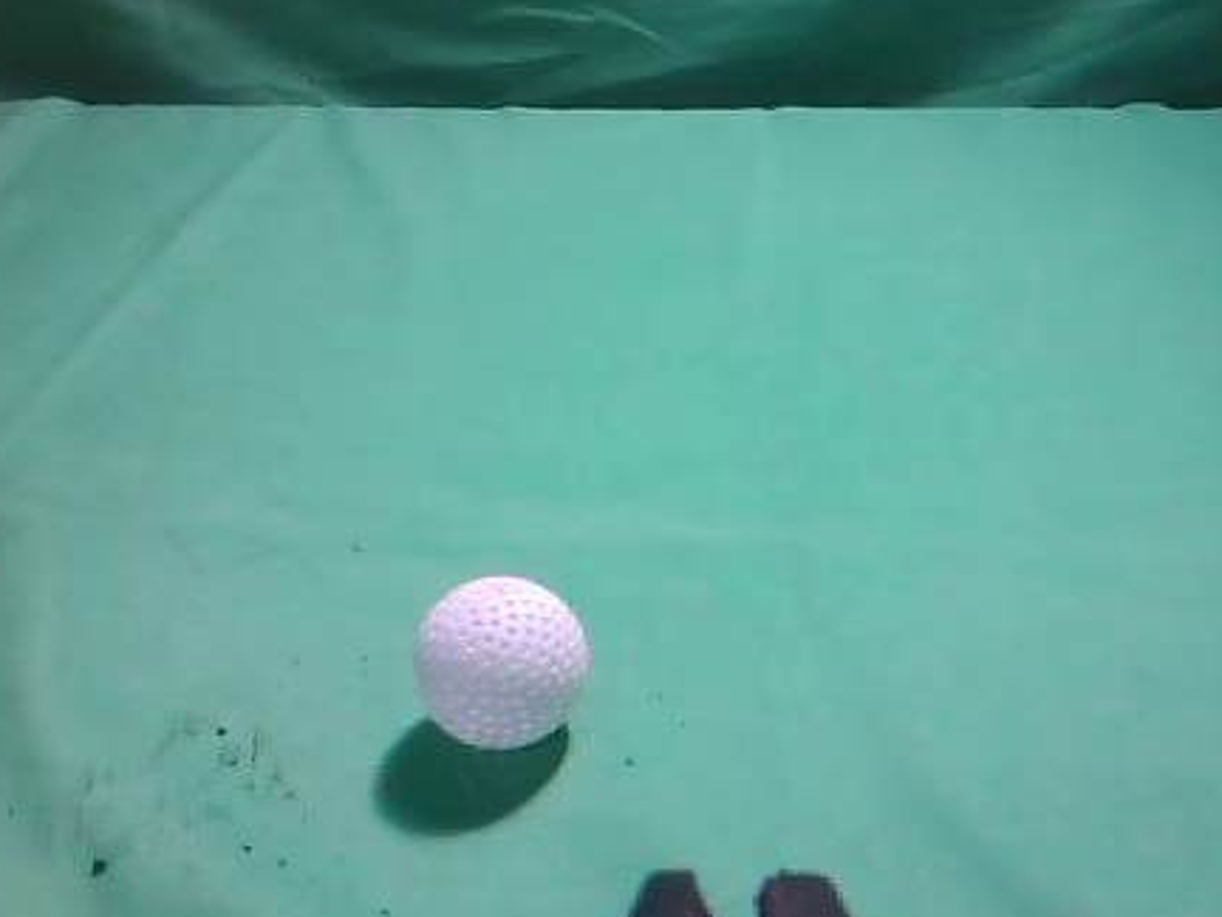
grip width for the ball - 0.038 metres
